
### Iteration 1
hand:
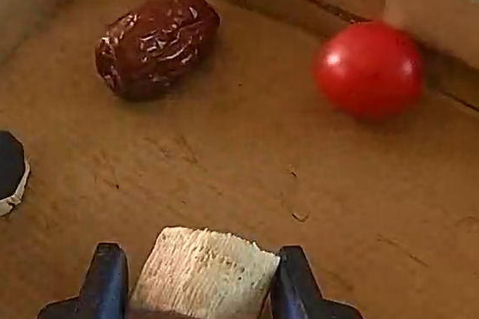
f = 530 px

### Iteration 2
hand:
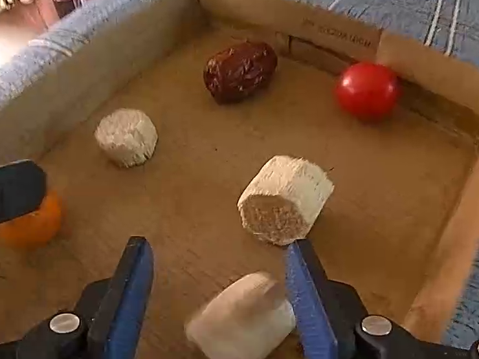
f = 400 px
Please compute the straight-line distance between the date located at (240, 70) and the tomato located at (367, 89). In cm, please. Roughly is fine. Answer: 7
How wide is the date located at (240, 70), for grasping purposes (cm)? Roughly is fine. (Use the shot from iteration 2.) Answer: 3
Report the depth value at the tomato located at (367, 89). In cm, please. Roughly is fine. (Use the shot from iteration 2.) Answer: 18
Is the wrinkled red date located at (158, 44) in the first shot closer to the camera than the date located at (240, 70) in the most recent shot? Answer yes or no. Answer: yes
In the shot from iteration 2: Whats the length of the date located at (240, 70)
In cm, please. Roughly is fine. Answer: 4
